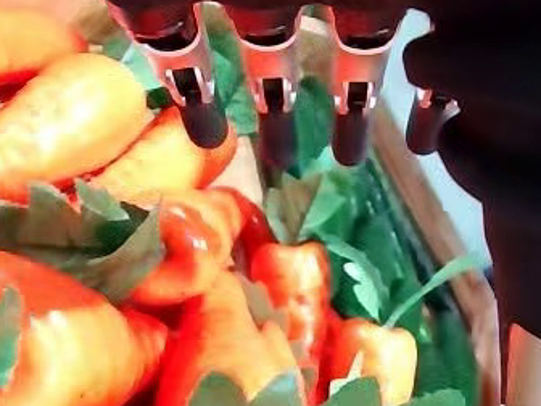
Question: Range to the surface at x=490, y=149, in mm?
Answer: I'd say 66 mm.

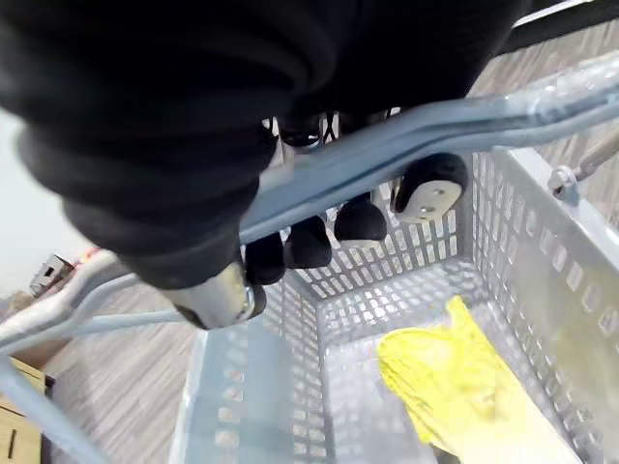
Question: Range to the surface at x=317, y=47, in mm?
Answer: I'd say 50 mm.

